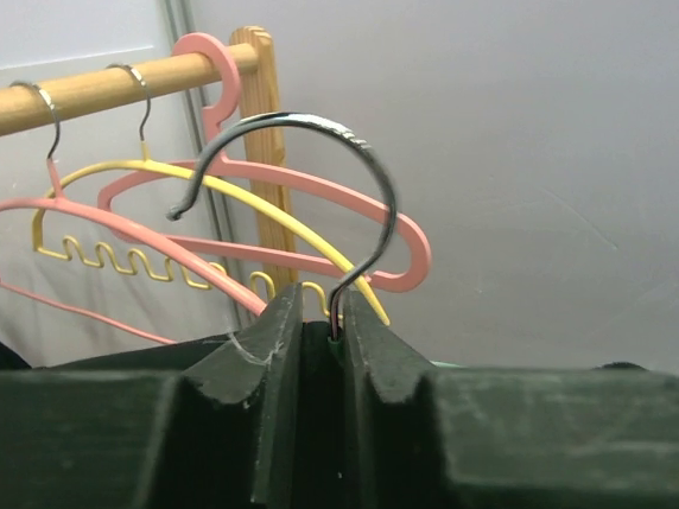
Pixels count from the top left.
Operator: The surface at <38, 75> vs the surface at <50, 428>: is the first one farther from the camera?
[A] No
[B] Yes
Robot: [B]
Operator: For this image, determine the depth of the surface at <350, 131>.
[A] 52 inches
[B] 25 inches
[C] 12 inches
[D] 6 inches
Robot: [B]
Operator: What's the spatial distance between the surface at <623, 24> and the surface at <581, 356>?
[A] 16 inches
[B] 30 inches
Robot: [A]
Operator: Estimate depth: the surface at <623, 24>.
[A] 67 inches
[B] 35 inches
[C] 18 inches
[D] 10 inches
Robot: [C]
Operator: Please identify which of the surface at <563, 2> and the surface at <532, 239> is nearest the camera.
[A] the surface at <563, 2>
[B] the surface at <532, 239>
Robot: [A]
Operator: How far does the surface at <581, 356> lie from the point of view of this shot?
[A] 17 inches
[B] 39 inches
[C] 11 inches
[D] 25 inches
Robot: [D]
Operator: How far is it from the surface at <563, 2> over to the surface at <38, 75>?
[A] 35 inches
[B] 23 inches
Robot: [B]
